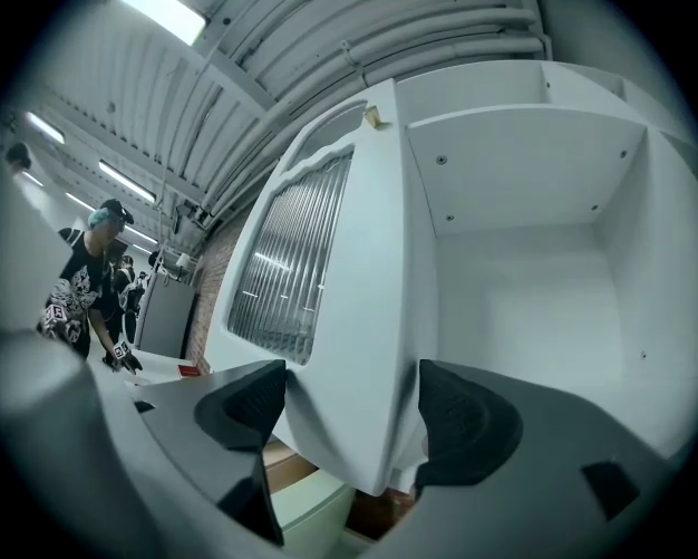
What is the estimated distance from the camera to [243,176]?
4.151ft

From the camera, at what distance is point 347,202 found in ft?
0.452

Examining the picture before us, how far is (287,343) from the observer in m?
0.134

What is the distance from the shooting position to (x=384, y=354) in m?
0.080

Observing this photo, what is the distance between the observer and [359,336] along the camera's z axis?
0.297 feet

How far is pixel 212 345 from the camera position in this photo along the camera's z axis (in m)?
0.196

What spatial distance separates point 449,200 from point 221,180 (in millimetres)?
1985

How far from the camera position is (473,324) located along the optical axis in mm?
258

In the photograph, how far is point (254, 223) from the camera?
257 mm

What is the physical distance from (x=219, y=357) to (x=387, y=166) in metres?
0.246

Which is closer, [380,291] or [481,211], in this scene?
[380,291]

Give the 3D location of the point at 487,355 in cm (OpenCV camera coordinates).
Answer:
(23.9, 13.1, 22.7)

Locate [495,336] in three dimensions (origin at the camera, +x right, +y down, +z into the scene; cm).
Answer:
(25.4, 9.9, 22.9)

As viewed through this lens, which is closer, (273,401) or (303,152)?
(273,401)

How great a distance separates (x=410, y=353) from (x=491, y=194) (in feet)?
0.962

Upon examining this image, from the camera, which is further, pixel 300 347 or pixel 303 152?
pixel 303 152

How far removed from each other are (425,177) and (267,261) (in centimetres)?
25.3

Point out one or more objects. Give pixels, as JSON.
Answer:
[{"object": "cabinet door", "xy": [329, 253]}]
